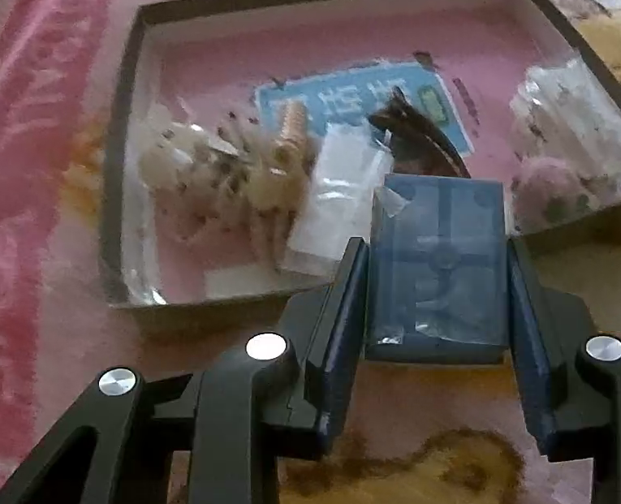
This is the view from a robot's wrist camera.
Query: Depth reading at the point at [29, 58]?
Result: 13.5 in
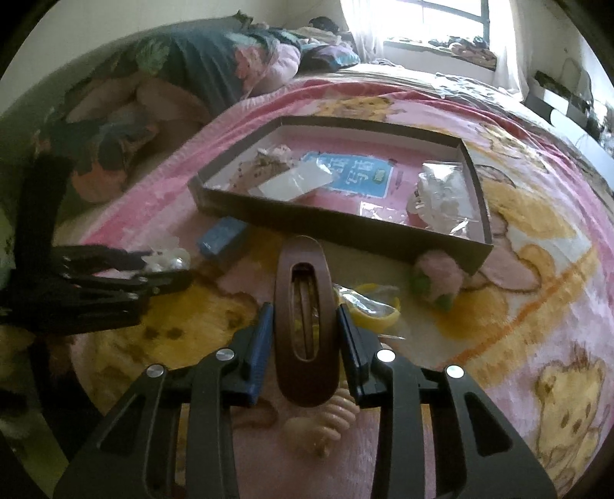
Query: Depth reading at the point at [106, 290]?
Result: 4.4 in
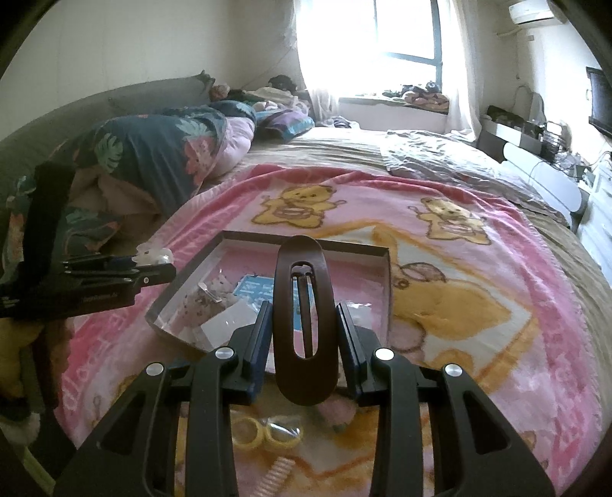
Query: Depth reading at the point at [427, 107]?
Result: 80.5 in
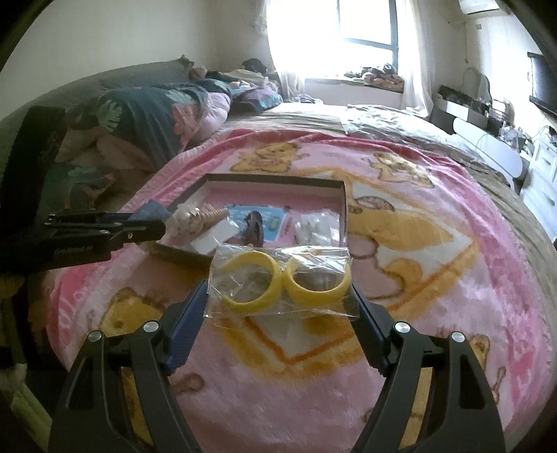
Query: Depth reading at the point at [223, 197]?
Result: 17.0 in
